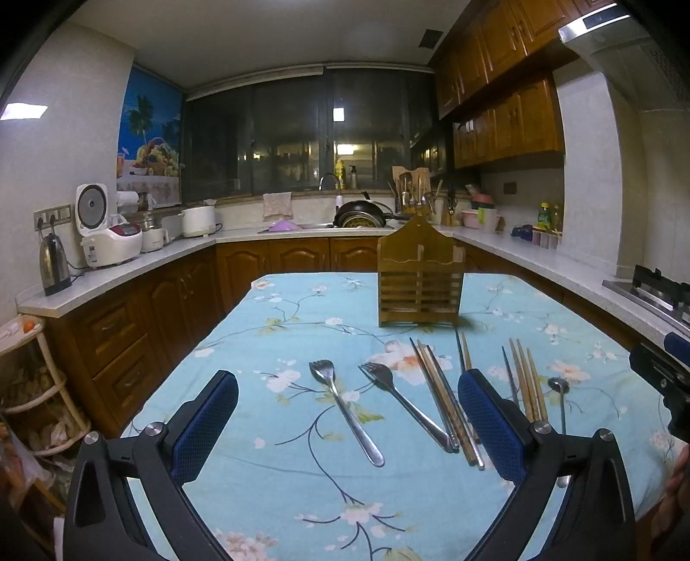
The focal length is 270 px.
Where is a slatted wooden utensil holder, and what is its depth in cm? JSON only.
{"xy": [420, 263], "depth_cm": 41.2}
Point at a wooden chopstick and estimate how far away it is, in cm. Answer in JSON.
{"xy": [540, 394], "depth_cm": 25.0}
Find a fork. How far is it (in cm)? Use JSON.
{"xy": [322, 369], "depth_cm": 33.1}
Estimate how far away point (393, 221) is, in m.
1.701
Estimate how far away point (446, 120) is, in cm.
168.8
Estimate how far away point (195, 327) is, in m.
1.235
